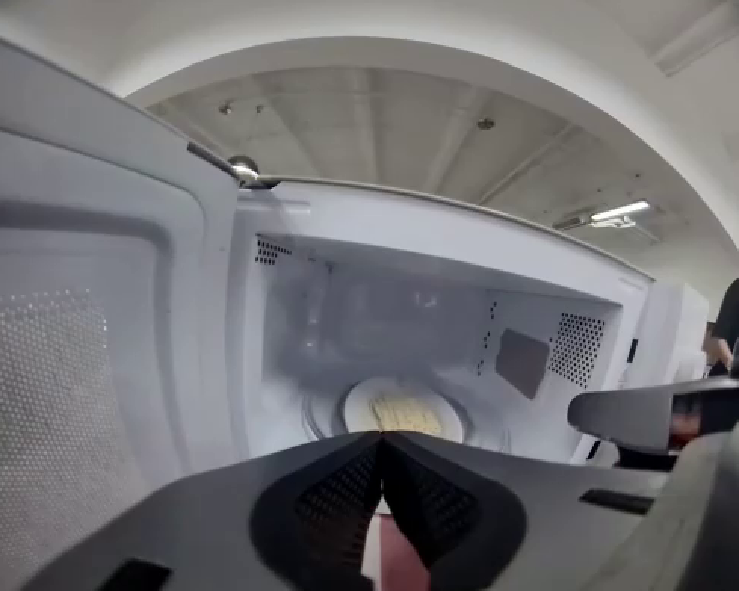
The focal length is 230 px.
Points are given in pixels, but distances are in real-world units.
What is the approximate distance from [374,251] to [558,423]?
23.7cm

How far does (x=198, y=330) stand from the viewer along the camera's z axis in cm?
9.6

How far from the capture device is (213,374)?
0.349 ft

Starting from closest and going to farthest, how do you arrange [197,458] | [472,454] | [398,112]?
[472,454]
[197,458]
[398,112]

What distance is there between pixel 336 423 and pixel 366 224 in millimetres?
198

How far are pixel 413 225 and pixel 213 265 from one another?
10.7 cm

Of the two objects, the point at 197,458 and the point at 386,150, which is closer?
the point at 197,458

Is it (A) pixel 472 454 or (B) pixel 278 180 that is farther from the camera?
(B) pixel 278 180

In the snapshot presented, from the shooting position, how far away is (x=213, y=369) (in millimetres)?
106

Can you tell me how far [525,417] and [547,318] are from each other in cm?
12.1

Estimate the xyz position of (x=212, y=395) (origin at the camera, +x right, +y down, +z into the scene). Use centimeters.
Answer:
(-8.8, 5.3, 10.5)

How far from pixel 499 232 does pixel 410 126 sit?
9.894 ft

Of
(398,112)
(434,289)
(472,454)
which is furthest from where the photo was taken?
(398,112)

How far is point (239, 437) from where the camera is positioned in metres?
0.125

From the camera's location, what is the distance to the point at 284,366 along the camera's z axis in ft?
0.874

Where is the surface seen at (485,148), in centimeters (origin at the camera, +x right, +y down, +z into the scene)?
(140.0, -182.9, 241.5)

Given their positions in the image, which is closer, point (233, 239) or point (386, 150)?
point (233, 239)

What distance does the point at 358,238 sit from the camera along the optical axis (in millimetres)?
127

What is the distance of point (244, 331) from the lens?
0.129m

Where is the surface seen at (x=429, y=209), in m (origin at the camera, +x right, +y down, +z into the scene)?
(0.034, -0.049, 0.125)

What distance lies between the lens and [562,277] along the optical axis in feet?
0.414

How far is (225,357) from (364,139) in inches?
132.40

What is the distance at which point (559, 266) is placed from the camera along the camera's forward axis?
0.413 ft
